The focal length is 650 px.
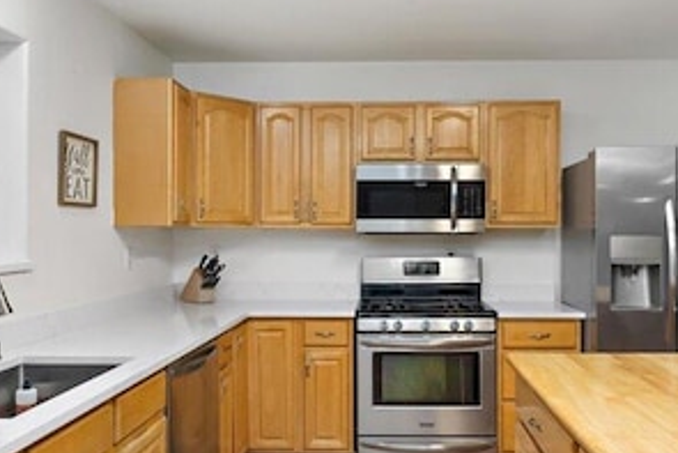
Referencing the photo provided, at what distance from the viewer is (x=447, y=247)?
430 centimetres

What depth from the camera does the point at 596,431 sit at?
1448 mm

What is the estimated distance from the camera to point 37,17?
9.03 ft

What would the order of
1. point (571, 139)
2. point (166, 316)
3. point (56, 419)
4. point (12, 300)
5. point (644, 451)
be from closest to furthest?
point (644, 451)
point (56, 419)
point (12, 300)
point (166, 316)
point (571, 139)

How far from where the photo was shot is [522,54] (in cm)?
413

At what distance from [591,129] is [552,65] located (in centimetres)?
50

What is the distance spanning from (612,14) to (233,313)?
258 centimetres

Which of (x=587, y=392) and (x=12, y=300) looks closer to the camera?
(x=587, y=392)

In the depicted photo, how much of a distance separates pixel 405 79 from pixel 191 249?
183 centimetres

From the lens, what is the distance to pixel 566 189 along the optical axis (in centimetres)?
399

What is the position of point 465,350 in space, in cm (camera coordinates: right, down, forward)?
(71, 69, 360)

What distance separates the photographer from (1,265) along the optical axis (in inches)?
98.8

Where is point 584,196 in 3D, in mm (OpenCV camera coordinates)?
(1376, -166, 3567)

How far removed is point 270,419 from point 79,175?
1.68 metres

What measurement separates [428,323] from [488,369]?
0.42 m

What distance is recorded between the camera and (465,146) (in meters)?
3.97

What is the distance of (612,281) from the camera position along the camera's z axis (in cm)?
340

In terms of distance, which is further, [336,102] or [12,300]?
[336,102]

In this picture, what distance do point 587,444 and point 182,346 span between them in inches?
66.1

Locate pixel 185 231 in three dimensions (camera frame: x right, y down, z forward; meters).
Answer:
(-1.03, 0.03, 4.47)

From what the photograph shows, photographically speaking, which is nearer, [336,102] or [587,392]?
[587,392]

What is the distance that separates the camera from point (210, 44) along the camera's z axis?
4015 millimetres

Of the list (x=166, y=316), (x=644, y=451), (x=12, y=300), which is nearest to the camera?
(x=644, y=451)
